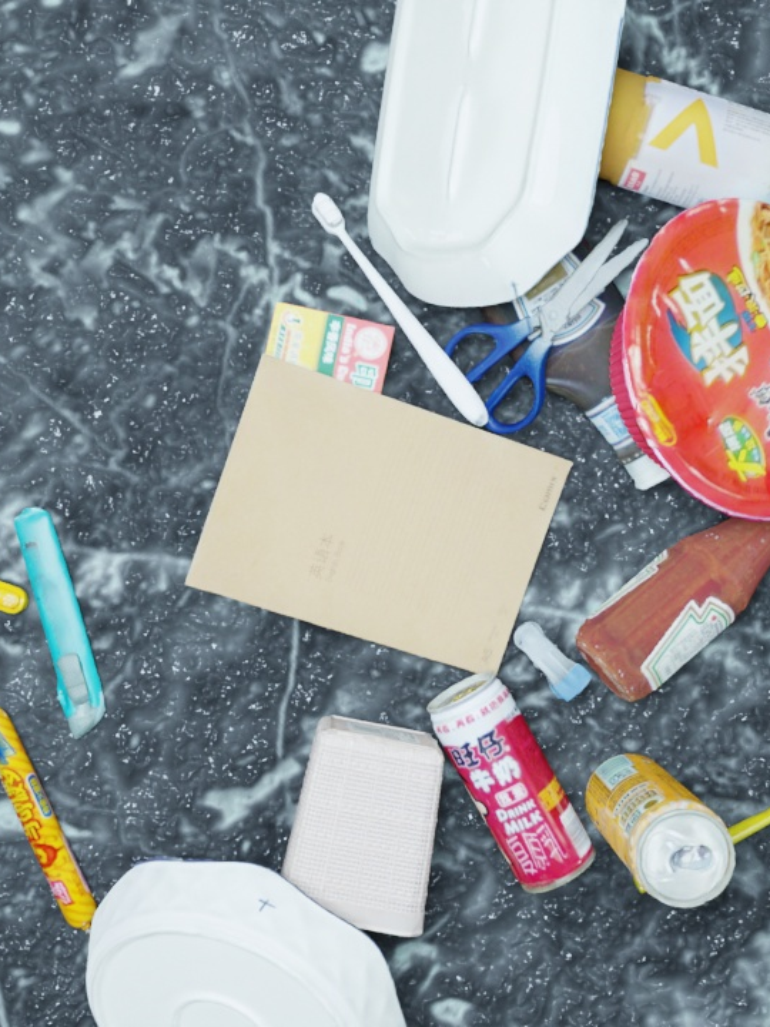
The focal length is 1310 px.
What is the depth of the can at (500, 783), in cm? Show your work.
Opposite edges: (454, 684), (567, 882)
Real size across the view ≈ 14.4 cm
Apparent size = sqrt((567 - 454)^2 + (882 - 684)^2) = 228 px
Depth = focal length * real size / apparent size = 1310 * 14.4 / 228 = 82.7 cm
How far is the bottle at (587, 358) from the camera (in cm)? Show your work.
Opposite edges: (512, 301), (669, 477)
Real size across the view ≈ 14.9 cm
Apparent size = sqrt((669 - 512)^2 + (477 - 301)^2) = 236 px
Depth = focal length * real size / apparent size = 1310 * 14.9 / 236 = 82.7 cm
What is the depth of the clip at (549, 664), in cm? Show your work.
Opposite edges: (514, 631), (582, 692)
Real size across the view ≈ 5.9 cm
Apparent size = sqrt((582 - 514)^2 + (692 - 631)^2) = 91 px
Depth = focal length * real size / apparent size = 1310 * 5.9 / 91 = 84.9 cm
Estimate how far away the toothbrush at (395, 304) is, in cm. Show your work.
Opposite edges: (313, 196), (486, 426)
Real size across the view ≈ 18.1 cm
Apparent size = sqrt((486 - 313)^2 + (426 - 196)^2) = 288 px
Depth = focal length * real size / apparent size = 1310 * 18.1 / 288 = 82.3 cm
